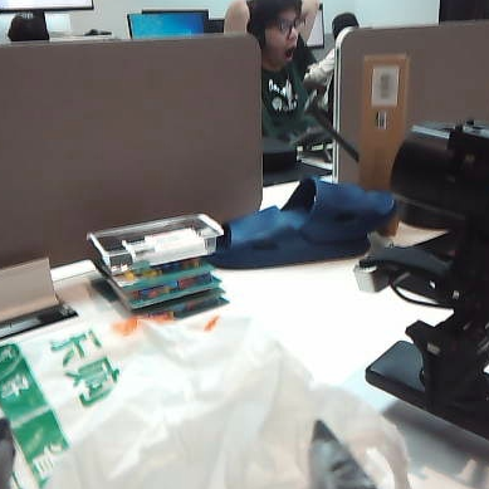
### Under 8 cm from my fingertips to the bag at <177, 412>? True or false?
false

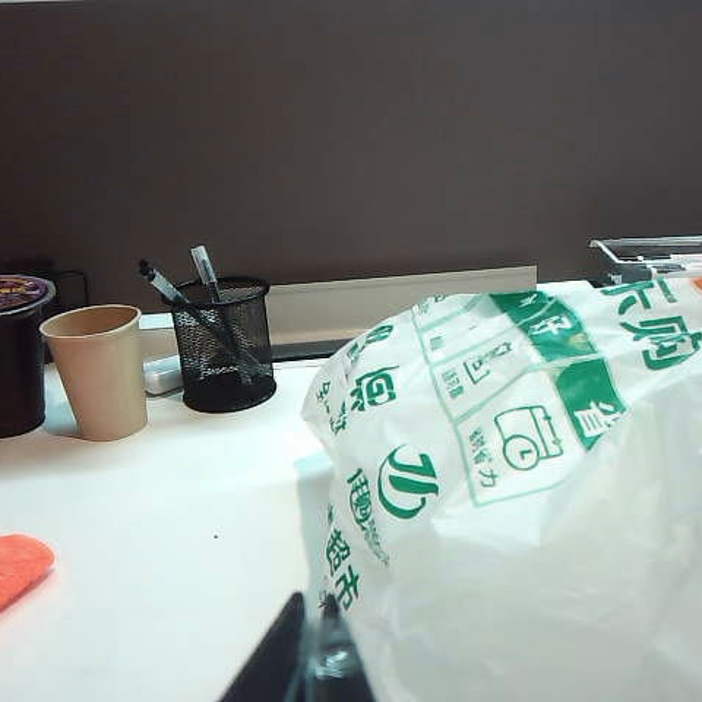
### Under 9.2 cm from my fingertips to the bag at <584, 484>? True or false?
false

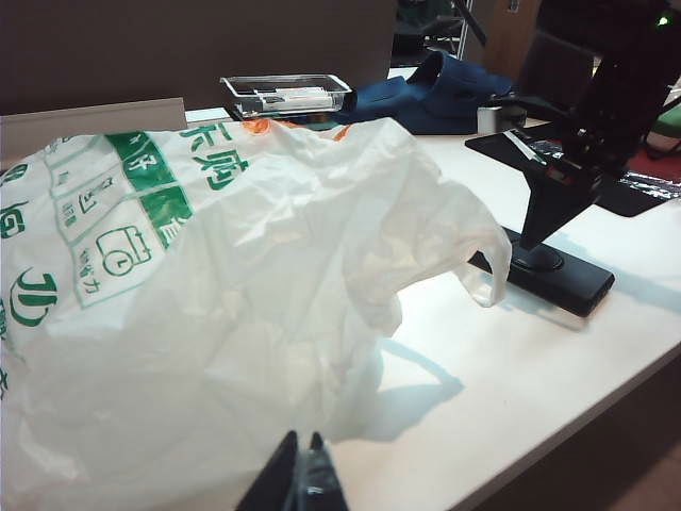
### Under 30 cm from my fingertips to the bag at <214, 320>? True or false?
true

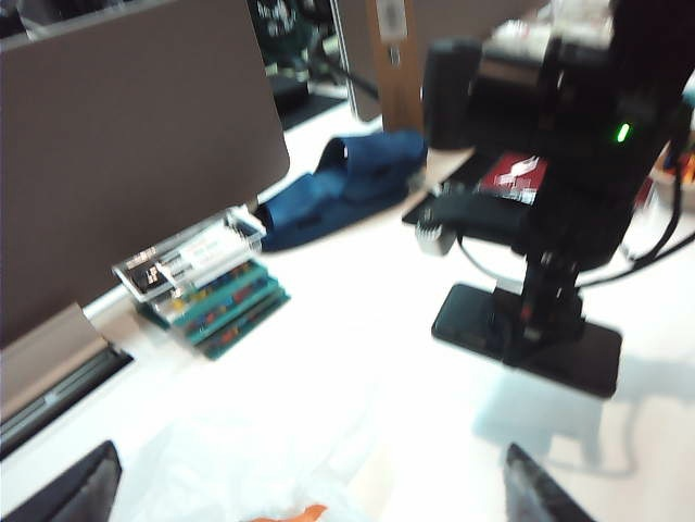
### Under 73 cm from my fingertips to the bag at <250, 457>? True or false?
true

